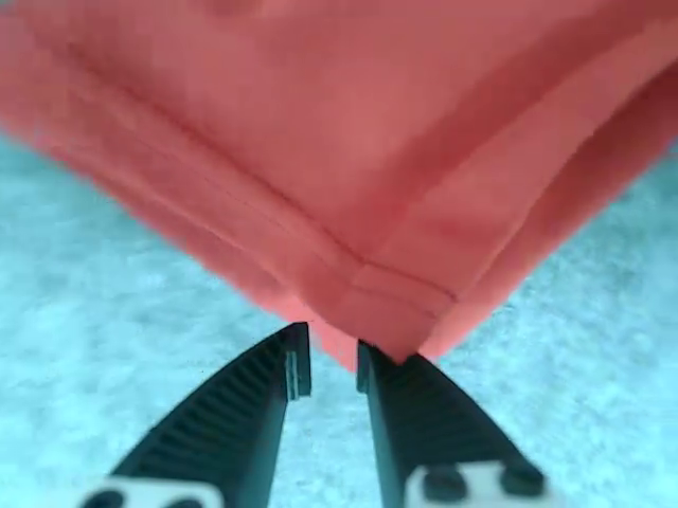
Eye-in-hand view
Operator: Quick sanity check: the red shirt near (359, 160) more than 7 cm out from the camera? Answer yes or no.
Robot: yes
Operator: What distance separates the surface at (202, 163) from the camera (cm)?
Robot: I'd say 12.0 cm.
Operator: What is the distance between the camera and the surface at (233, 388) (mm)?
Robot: Close to 103 mm.
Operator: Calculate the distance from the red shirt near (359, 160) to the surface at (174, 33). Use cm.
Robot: The distance is about 5.2 cm.
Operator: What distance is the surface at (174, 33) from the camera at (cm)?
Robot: Approximately 10.9 cm.
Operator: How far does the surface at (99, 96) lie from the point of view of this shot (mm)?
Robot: It's about 113 mm away.
